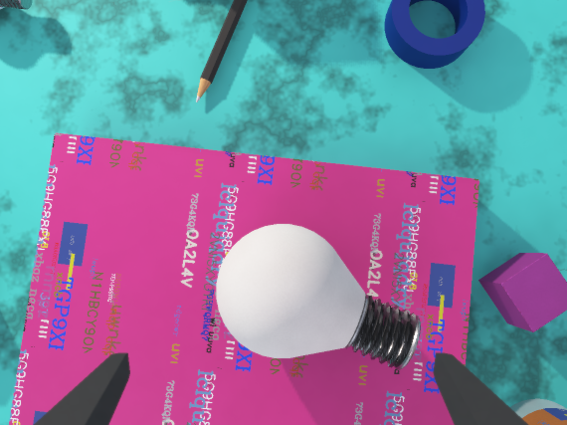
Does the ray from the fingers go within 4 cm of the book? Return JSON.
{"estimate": false}

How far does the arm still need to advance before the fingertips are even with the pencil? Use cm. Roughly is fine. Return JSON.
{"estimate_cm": 19}

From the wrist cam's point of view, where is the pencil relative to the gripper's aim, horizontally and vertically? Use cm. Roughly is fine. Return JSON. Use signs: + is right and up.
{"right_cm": -3, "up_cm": 8}

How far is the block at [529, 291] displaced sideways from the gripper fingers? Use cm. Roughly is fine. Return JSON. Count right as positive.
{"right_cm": 12}

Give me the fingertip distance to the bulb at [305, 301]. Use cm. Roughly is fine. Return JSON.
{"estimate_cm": 7}

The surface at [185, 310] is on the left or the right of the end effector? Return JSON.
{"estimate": "left"}

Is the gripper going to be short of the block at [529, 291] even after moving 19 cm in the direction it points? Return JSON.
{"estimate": false}

